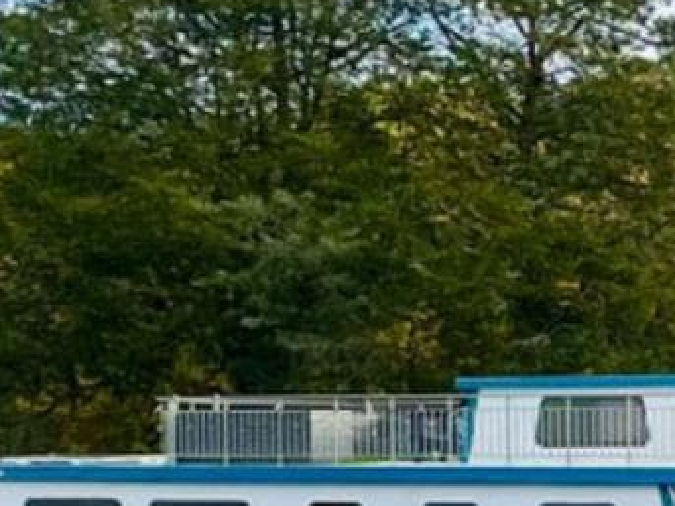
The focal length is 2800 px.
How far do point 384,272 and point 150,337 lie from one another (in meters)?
4.58

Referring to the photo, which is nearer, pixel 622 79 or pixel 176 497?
pixel 176 497

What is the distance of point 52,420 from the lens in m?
48.0

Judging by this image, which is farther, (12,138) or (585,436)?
(12,138)

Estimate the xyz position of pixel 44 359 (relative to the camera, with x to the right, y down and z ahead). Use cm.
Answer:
(-492, 179, 4681)

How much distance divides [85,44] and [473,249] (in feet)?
27.0

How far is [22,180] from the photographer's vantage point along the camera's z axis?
46756mm

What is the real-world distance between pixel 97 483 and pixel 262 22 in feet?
44.6

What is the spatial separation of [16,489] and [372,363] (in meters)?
8.54

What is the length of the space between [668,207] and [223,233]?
7019mm

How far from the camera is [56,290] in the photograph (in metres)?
46.7

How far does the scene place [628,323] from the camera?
43066 mm

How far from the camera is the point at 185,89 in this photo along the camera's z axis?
47.2 metres

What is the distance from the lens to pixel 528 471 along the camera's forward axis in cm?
3337

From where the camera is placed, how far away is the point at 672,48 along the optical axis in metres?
45.7

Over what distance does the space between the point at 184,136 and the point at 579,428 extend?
1404 centimetres

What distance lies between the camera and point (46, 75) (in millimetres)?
47139

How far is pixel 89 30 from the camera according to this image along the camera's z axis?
154 feet

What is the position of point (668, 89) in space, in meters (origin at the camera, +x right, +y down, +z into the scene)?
(5.21, -2.58, 44.87)

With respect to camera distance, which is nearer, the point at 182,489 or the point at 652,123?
the point at 182,489

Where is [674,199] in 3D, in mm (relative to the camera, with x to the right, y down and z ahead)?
(5316, -842, 44971)
